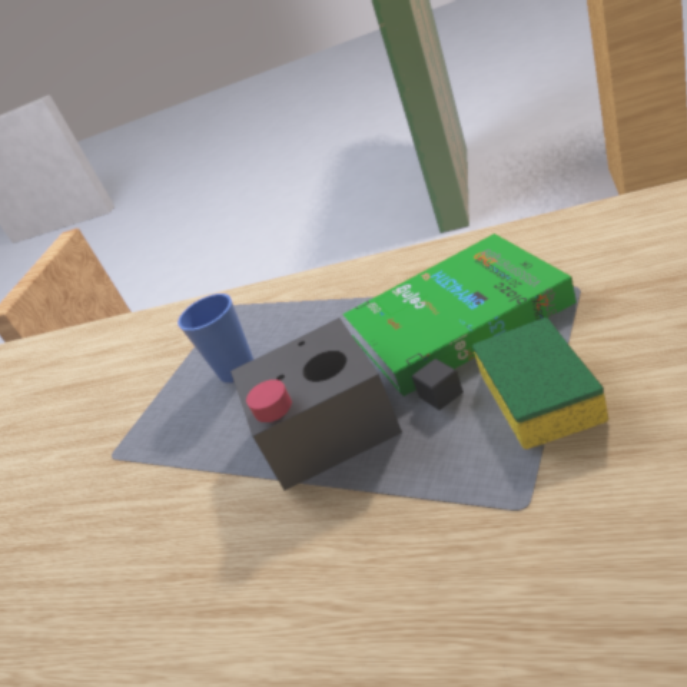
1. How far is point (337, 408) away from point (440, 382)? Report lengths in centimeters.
9.6
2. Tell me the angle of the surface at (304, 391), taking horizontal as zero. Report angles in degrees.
0
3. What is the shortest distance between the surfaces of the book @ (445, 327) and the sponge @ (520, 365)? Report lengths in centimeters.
2.4
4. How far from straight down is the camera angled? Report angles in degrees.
56
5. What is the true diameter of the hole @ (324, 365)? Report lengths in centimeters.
4.2
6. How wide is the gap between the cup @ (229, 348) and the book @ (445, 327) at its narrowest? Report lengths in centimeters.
11.3
